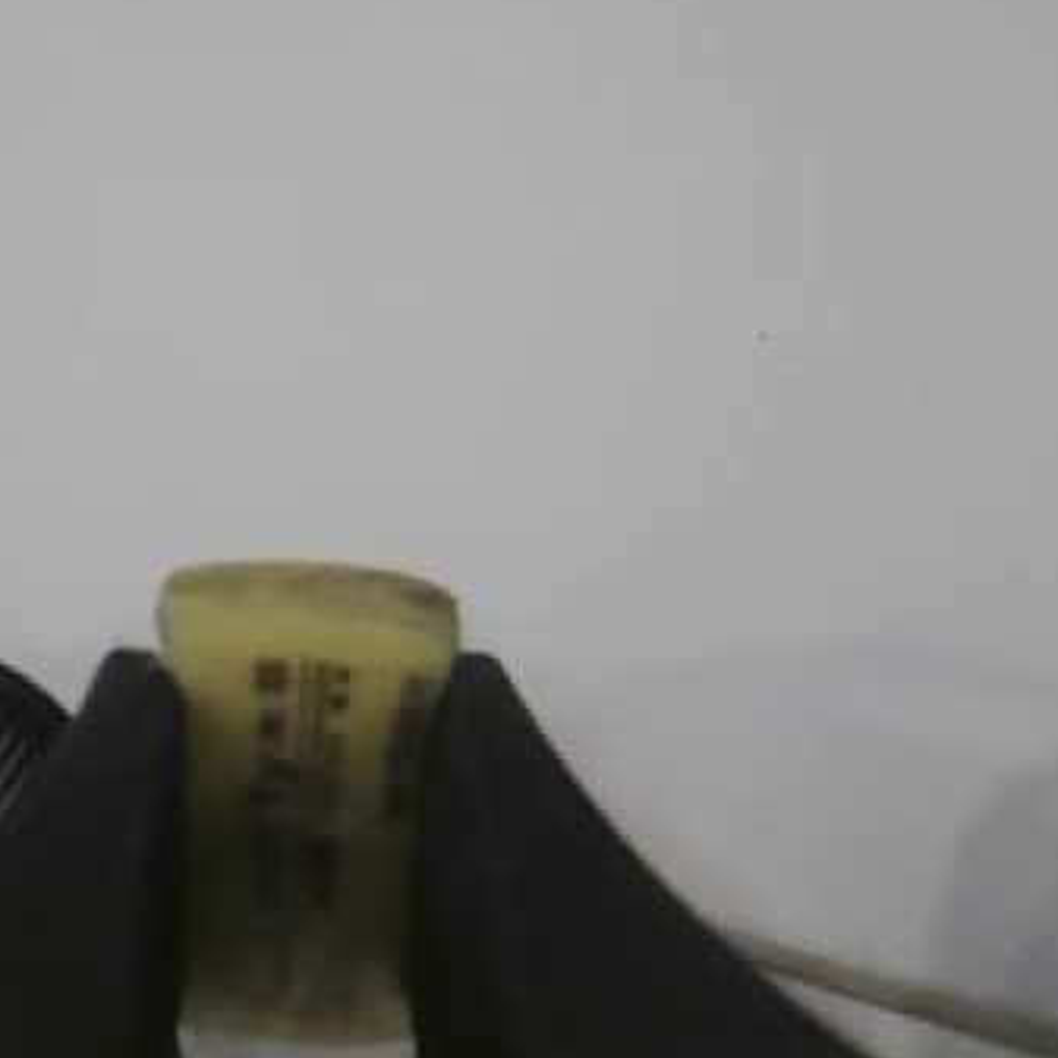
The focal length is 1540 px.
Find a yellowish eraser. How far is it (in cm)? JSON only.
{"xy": [300, 779], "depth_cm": 10.6}
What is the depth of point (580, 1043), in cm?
6.9
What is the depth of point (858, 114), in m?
0.41
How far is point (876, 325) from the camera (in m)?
0.35
